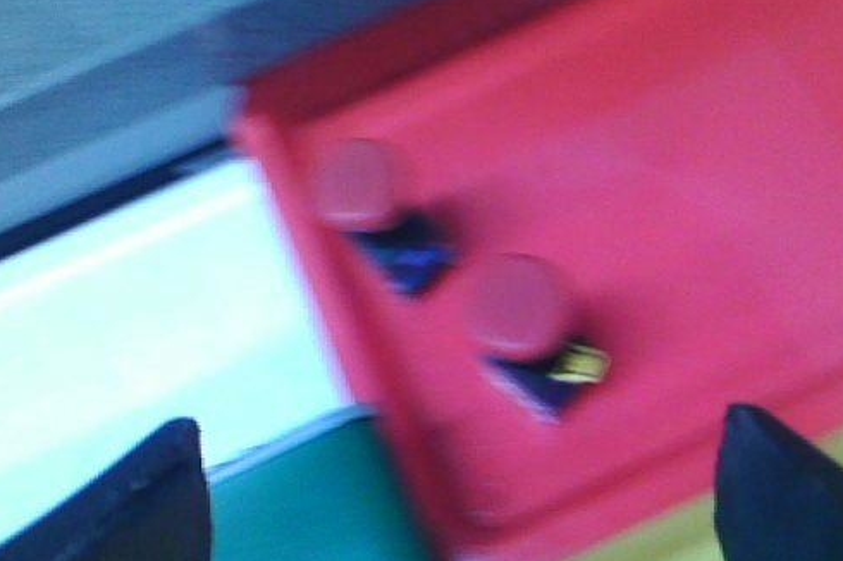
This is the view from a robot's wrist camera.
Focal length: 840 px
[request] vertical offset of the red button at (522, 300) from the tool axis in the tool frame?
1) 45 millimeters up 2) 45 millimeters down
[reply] 2) 45 millimeters down
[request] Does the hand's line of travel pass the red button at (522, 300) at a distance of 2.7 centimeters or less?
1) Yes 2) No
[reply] 2) No
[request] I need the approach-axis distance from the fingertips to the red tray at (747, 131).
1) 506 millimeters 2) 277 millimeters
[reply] 2) 277 millimeters
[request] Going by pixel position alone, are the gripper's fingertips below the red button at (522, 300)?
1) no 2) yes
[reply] 2) yes
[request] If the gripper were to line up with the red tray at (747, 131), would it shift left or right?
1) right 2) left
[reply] 1) right
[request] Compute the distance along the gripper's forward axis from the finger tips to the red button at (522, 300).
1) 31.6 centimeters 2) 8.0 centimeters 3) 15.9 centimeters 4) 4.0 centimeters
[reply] 3) 15.9 centimeters
